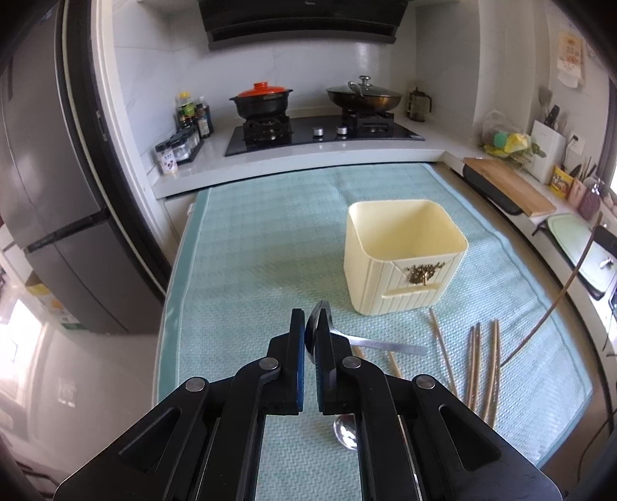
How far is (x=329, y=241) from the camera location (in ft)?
1.579

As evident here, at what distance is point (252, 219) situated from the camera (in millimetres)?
552

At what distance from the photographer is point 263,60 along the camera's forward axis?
2.775ft

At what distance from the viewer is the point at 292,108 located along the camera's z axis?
1.052 metres

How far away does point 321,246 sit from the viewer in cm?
47.2

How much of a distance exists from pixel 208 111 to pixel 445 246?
1.148 metres

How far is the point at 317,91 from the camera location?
1007mm

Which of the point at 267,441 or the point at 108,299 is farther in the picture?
the point at 108,299

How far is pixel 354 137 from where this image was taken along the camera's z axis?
0.769m

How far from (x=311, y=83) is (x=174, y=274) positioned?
3.574 feet

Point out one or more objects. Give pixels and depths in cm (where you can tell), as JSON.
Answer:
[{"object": "wooden cutting board", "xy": [509, 185]}, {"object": "red-lidded pot", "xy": [262, 101], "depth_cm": 73.0}, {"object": "fridge", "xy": [50, 185]}, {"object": "cream square holder", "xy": [403, 253]}, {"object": "stove", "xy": [320, 133], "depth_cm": 75.8}, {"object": "teal mat", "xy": [247, 270], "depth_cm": 43.8}]

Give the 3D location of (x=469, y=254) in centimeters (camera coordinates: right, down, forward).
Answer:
(35.0, -0.1, 42.7)

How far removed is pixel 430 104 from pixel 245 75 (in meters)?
0.951

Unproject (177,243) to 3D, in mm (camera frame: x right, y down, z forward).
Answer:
(-476, -44, 791)

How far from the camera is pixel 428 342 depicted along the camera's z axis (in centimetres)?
30.9

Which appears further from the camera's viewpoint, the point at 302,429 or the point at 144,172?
the point at 144,172

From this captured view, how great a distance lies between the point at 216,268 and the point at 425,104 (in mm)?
1259

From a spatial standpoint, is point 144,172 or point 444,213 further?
point 144,172
